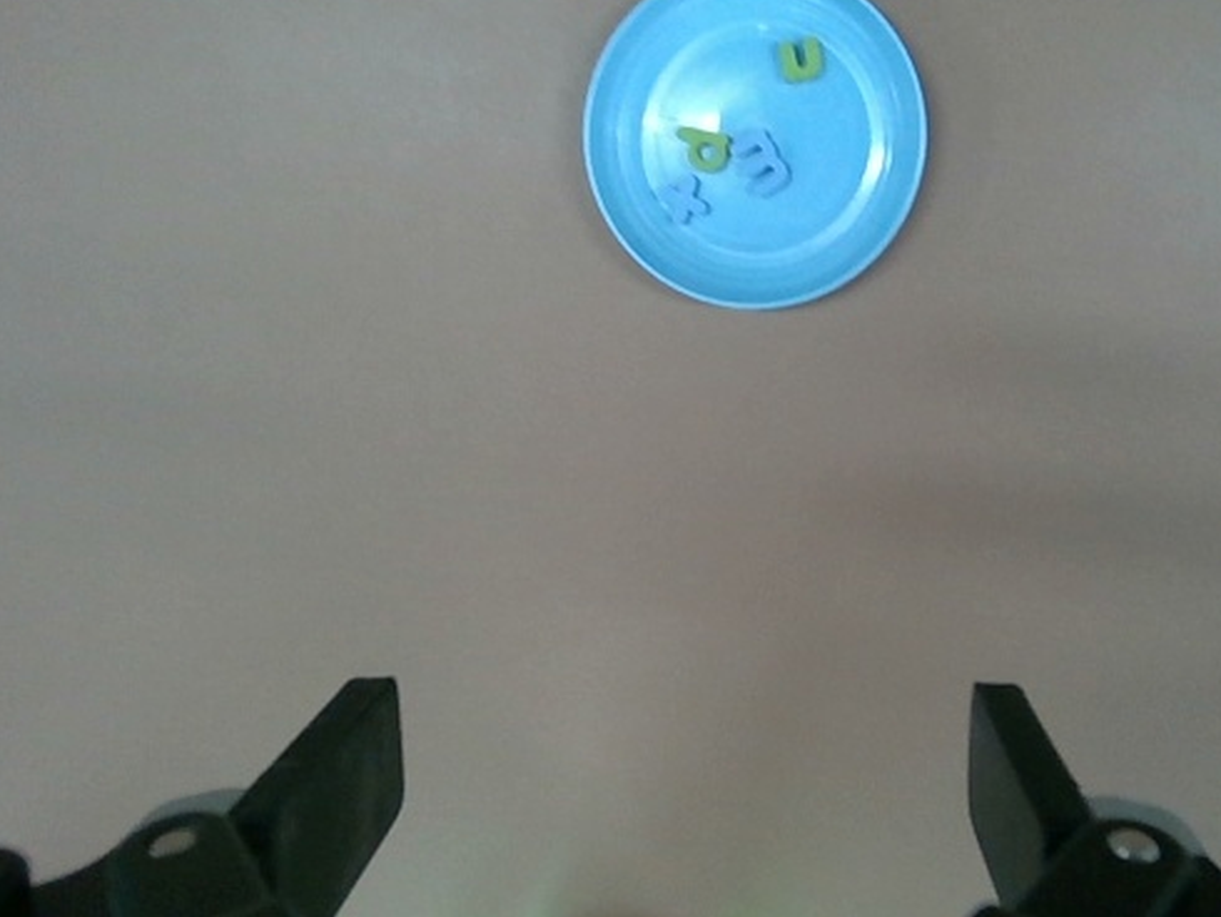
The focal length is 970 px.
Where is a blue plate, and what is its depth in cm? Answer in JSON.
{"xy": [756, 110], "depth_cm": 57.7}
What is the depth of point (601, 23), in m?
0.575
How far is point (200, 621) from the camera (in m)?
0.656
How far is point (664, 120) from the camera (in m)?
0.579
